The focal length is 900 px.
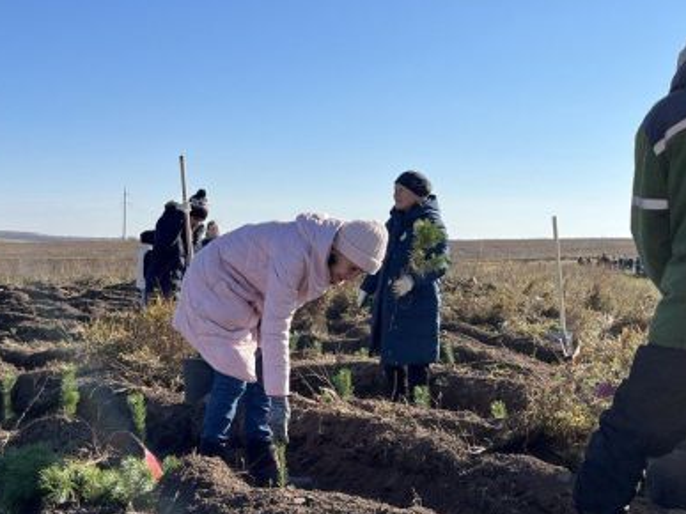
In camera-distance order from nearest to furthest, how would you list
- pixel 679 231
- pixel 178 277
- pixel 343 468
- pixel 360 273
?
pixel 679 231, pixel 360 273, pixel 343 468, pixel 178 277

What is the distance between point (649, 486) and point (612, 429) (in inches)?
68.8

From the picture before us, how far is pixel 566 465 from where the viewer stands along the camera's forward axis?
17.2ft

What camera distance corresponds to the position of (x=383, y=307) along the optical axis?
6604mm

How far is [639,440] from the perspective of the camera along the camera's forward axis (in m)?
3.04

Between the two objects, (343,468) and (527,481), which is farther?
(343,468)

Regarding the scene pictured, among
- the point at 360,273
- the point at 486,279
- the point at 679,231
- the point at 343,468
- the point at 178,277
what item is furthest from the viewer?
the point at 486,279

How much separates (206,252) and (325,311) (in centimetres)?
932

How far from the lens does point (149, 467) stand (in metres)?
4.25

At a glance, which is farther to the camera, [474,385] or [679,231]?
[474,385]

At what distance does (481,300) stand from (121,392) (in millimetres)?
9789

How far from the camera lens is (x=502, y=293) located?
54.7ft

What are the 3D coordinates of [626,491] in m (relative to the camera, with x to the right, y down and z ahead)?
(0.95, 0.79, 3.14)

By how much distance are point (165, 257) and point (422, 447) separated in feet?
18.5

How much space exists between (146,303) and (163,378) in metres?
2.05

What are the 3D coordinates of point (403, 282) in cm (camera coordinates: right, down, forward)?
(41, 18, 627)

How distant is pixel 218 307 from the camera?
4597mm

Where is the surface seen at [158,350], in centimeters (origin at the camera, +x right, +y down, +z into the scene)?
(-175, 89, 837)

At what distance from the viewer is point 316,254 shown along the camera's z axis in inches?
167

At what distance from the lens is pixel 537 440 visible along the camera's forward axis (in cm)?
545

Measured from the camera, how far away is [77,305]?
1842 centimetres

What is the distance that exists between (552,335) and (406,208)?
5242 mm
